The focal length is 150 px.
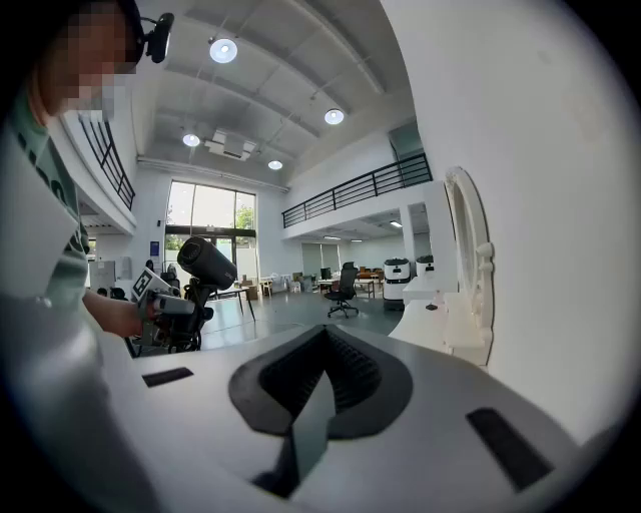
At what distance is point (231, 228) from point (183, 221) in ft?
6.036

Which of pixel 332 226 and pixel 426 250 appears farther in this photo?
pixel 426 250

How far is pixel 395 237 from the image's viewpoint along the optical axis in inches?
244.18

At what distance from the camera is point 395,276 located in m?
2.922

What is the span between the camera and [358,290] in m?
4.976

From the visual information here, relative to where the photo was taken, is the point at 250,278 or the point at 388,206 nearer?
the point at 388,206

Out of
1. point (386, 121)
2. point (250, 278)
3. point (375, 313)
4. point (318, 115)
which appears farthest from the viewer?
point (250, 278)

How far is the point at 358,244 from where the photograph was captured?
7221mm

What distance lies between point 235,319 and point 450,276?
4.110 meters

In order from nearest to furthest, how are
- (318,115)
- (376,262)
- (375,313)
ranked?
(375,313) < (318,115) < (376,262)

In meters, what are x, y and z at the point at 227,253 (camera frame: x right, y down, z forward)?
(-3.703, 0.009, 5.380)

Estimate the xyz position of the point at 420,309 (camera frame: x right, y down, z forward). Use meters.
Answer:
(0.742, 0.420, 0.996)

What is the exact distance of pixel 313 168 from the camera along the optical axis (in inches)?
221.14

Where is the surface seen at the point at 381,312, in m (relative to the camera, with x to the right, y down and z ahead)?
(1.277, 1.270, 3.054)

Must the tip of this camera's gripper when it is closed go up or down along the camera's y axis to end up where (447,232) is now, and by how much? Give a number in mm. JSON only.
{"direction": "up", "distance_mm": 266}

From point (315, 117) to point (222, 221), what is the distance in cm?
516.1

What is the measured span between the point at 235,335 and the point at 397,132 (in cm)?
684.2

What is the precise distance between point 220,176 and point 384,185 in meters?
5.955

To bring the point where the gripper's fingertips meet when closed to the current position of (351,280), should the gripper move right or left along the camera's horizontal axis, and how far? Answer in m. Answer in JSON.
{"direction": "right", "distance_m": 0.636}

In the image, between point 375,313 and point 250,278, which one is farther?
point 250,278

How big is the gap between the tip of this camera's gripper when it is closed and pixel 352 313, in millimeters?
3451

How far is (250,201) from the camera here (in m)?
6.069

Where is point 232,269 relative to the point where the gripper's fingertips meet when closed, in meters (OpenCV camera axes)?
(-0.179, -0.021, 0.181)

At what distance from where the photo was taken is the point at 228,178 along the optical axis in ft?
17.107

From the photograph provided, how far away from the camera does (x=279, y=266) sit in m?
6.645

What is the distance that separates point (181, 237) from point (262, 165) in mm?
4444

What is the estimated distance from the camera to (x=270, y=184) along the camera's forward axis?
20.128 feet
